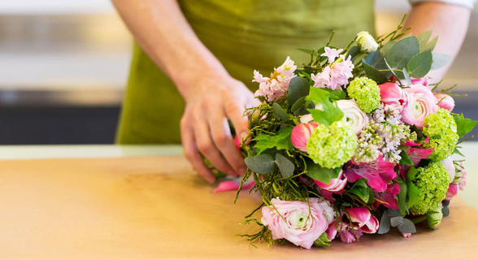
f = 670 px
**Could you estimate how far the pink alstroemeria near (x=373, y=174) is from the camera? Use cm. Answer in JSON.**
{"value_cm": 78.8}

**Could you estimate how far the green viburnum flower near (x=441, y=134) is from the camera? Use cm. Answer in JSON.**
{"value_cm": 80.7}

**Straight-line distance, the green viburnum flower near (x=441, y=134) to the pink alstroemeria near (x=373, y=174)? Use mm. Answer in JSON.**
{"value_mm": 99}

